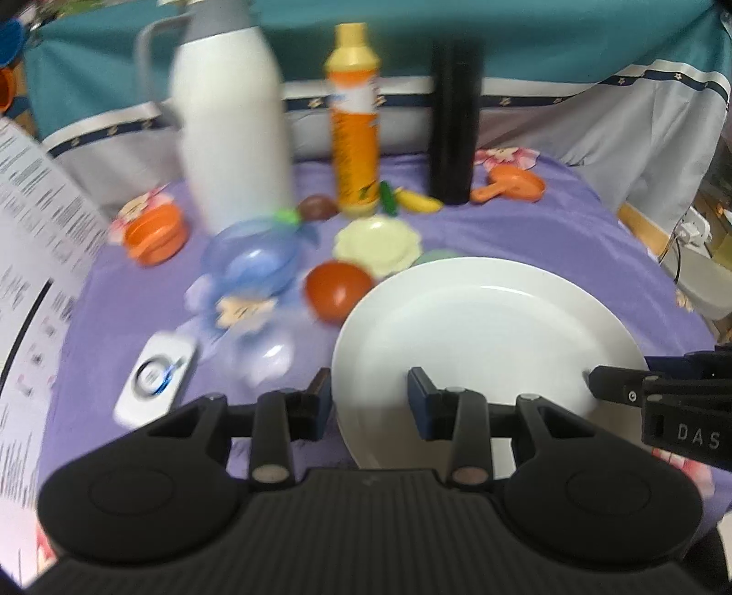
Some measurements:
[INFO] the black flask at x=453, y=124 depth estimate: 36.8 cm.
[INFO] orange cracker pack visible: False.
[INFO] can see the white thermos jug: True.
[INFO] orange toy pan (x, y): x=515, y=186
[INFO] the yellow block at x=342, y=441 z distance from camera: Not visible.
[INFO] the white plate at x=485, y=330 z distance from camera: 19.0 cm.
